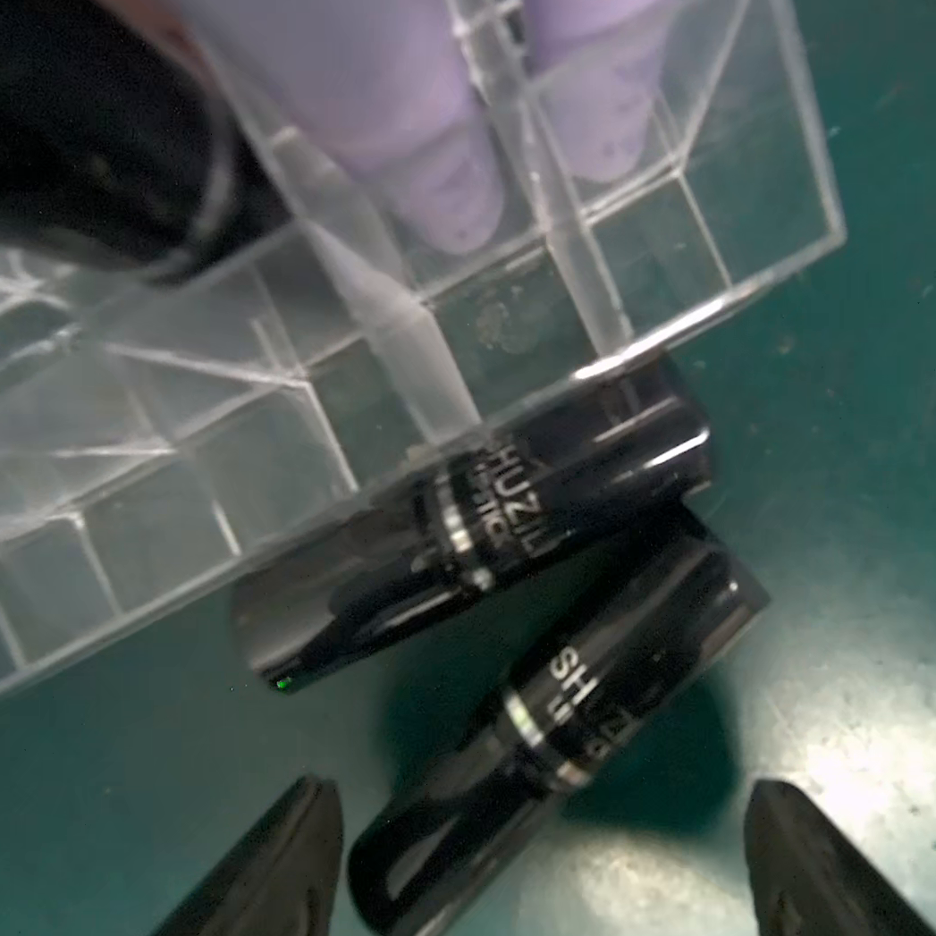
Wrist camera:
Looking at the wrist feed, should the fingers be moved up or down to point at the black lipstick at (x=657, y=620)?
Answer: up
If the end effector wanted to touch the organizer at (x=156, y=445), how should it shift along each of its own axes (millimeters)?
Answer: 67 to the left, 45 up and 33 forward
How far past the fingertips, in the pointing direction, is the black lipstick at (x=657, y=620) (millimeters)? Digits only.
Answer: 7
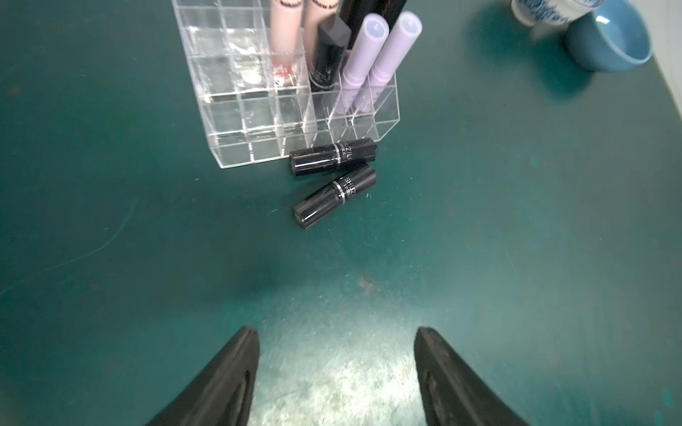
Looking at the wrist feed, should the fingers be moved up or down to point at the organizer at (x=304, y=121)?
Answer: up
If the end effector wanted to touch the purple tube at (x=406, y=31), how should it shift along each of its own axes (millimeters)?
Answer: 43 to the right, 112 up and 115 forward
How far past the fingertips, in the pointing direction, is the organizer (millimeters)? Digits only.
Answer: 149
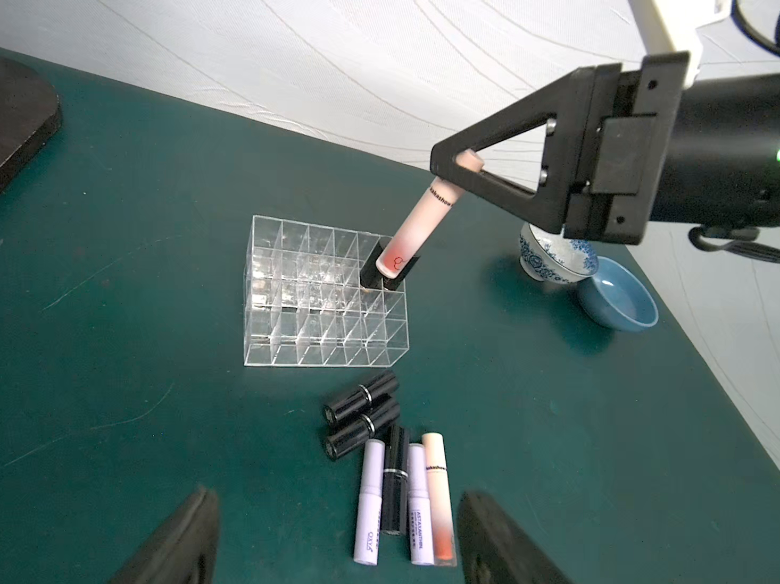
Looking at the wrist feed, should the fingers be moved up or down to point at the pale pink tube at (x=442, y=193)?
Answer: up
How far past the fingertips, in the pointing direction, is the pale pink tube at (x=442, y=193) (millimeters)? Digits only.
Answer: 148
